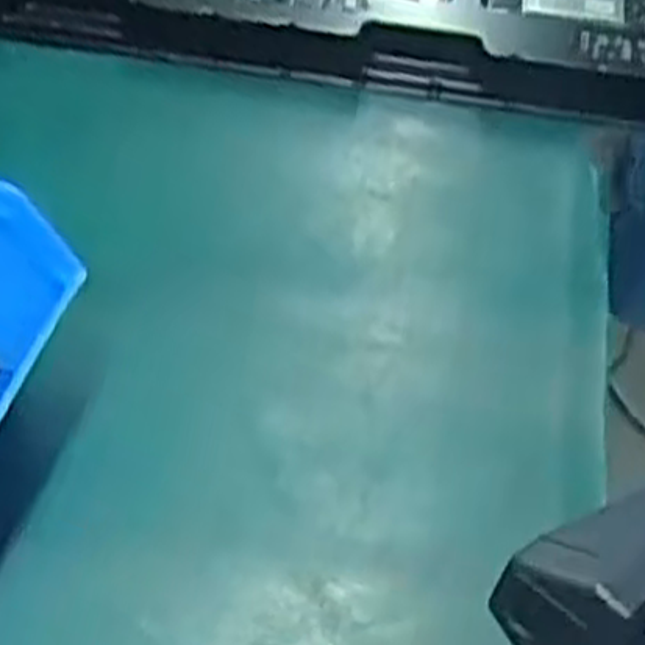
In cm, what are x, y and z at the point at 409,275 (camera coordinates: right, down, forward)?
(3.0, -1.6, 40.4)

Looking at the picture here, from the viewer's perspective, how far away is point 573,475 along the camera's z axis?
345 mm

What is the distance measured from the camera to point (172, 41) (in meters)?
0.472

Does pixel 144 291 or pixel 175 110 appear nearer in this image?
pixel 144 291

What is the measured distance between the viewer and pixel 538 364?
1.242 ft

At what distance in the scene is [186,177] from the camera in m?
0.424

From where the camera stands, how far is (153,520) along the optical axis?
1.095ft

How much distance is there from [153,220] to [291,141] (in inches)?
2.67

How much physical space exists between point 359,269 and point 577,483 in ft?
0.362

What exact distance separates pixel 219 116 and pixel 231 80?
0.024 metres

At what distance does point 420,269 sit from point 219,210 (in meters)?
0.075

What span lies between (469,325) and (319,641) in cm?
13.4

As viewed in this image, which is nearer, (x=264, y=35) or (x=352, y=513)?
(x=352, y=513)

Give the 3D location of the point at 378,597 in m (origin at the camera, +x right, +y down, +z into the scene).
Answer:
(0.015, 0.074, 0.310)

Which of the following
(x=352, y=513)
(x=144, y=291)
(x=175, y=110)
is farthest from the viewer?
(x=175, y=110)

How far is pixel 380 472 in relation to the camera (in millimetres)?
347

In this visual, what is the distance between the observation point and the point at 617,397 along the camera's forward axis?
1253 mm

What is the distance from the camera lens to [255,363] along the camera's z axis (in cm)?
37.4

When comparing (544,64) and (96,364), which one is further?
(544,64)

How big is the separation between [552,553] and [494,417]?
0.367 ft

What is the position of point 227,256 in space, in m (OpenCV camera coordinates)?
(-0.033, -0.022, 0.409)

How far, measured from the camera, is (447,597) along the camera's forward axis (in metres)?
0.311

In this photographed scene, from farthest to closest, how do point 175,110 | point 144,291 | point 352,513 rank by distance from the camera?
point 175,110, point 144,291, point 352,513
